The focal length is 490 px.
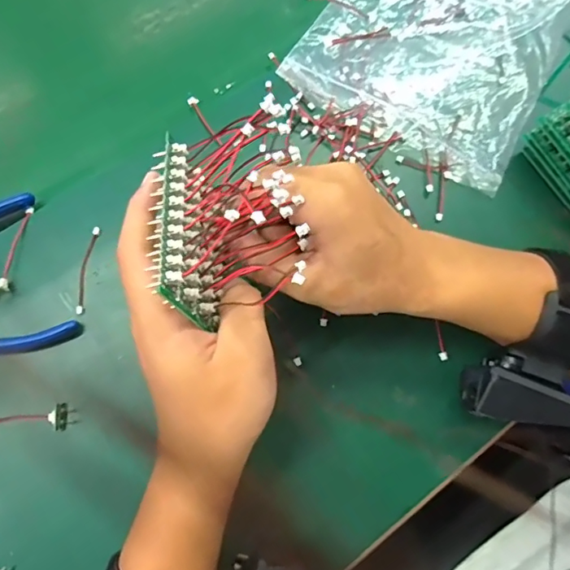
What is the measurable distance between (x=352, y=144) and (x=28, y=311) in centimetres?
24.2

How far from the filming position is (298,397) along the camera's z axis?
0.31m

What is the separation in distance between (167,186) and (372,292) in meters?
0.12

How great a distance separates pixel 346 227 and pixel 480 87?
0.719 feet

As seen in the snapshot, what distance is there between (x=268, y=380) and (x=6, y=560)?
18.7 cm

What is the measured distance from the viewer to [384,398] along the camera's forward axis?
0.31 m

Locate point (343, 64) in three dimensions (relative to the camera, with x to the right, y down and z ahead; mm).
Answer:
(44, -165, 364)

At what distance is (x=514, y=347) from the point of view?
0.28 meters

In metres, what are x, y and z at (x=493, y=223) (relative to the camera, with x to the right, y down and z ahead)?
(0.148, -0.044, 0.346)

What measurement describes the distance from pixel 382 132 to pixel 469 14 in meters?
0.13

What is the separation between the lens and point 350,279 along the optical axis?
250 millimetres

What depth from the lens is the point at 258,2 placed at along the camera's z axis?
15.46 inches

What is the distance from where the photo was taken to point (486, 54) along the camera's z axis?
0.38 meters

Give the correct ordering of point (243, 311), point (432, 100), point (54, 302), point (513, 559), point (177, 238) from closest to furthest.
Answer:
1. point (177, 238)
2. point (243, 311)
3. point (54, 302)
4. point (432, 100)
5. point (513, 559)

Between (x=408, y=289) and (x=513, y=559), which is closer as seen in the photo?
(x=408, y=289)

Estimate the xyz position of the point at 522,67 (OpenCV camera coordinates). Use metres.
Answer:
(0.182, -0.167, 0.373)

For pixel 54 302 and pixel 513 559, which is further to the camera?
pixel 513 559

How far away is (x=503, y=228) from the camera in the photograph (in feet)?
1.14

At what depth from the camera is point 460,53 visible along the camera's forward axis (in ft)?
1.23

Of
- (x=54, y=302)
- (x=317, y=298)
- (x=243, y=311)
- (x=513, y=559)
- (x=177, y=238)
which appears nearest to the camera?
(x=177, y=238)

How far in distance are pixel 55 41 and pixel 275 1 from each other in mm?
176

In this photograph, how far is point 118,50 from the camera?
0.39 m
